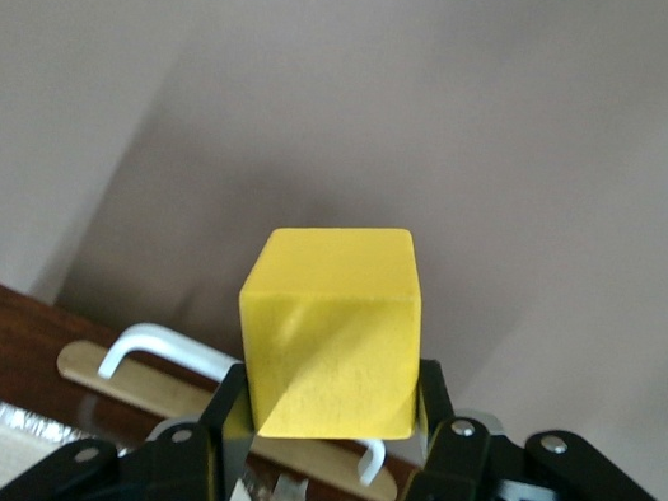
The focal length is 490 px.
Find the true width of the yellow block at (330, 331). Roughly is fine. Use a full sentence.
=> The breadth of the yellow block at (330, 331) is about 5 cm.
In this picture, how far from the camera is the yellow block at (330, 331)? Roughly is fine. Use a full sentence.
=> The yellow block at (330, 331) appears at a camera distance of 13 cm.
